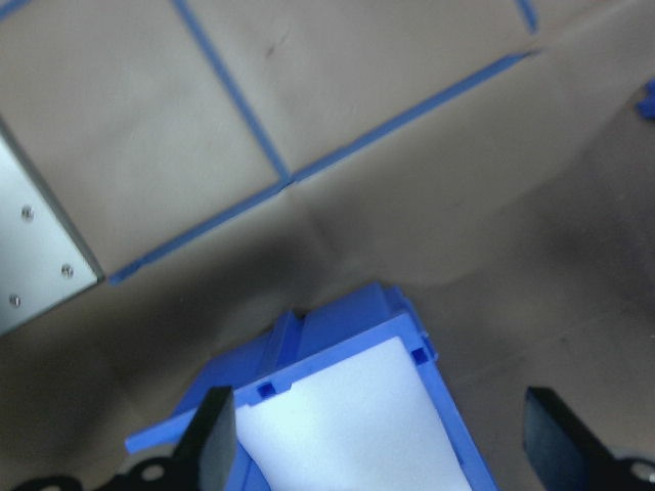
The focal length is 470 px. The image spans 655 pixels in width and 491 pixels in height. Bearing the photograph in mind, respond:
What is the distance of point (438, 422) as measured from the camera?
16.51 inches

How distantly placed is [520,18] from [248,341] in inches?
13.90

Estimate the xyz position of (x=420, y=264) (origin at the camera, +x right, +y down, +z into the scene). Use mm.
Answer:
(77, 16, 412)

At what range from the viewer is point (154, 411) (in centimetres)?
44.7

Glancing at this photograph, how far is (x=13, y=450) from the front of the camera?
46.0 cm

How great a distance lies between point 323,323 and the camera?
1.222 feet

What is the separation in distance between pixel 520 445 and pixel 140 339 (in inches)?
14.36

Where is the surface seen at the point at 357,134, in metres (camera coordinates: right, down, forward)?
(0.022, -0.093, 0.393)

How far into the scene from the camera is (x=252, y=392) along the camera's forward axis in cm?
28.6

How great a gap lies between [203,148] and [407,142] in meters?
0.172

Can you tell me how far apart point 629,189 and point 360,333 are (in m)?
0.274

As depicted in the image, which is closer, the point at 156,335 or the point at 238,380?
the point at 238,380

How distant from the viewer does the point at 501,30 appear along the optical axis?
1.230 ft

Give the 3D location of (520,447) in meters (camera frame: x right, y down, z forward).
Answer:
(0.176, 0.188, 0.441)

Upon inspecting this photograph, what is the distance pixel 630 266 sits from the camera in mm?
406

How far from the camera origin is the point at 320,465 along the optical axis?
1.386ft

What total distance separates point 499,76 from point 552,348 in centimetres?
24.0

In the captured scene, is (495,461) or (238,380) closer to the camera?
(238,380)

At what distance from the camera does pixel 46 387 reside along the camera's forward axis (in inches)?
17.57

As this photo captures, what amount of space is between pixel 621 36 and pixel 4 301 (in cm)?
57.0
